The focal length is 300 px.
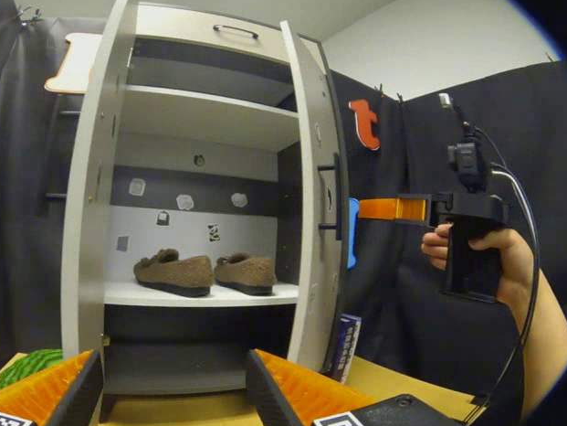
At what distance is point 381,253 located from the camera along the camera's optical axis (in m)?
1.102

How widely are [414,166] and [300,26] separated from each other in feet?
5.131

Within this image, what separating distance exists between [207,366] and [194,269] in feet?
0.955

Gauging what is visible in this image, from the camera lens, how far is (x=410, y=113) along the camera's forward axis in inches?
44.55

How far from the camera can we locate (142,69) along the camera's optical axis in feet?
1.981

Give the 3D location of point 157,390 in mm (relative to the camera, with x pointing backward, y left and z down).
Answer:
(-434, 210, 398)

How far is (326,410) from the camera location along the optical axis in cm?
9.0

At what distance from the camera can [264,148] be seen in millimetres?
859

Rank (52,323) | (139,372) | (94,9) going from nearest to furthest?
1. (139,372)
2. (52,323)
3. (94,9)

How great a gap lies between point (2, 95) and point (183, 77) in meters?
0.588

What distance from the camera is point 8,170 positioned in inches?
21.26

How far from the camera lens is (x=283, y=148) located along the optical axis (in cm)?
86.2

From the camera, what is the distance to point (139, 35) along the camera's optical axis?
1.560 ft

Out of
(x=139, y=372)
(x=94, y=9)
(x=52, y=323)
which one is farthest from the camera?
(x=94, y=9)

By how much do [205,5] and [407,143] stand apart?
160.2cm

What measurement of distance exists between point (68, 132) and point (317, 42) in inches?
31.35

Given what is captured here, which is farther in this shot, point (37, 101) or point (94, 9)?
point (94, 9)

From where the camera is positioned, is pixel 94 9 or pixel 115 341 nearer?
pixel 115 341

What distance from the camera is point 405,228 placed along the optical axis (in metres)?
1.102

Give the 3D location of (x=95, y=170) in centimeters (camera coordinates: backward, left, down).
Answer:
(-24.5, 18.4, -5.2)

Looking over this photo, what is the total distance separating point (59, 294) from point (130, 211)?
0.362 metres

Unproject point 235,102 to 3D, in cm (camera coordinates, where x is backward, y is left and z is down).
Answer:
(-58.6, 8.8, -26.9)

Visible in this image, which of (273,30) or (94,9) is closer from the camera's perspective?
(273,30)
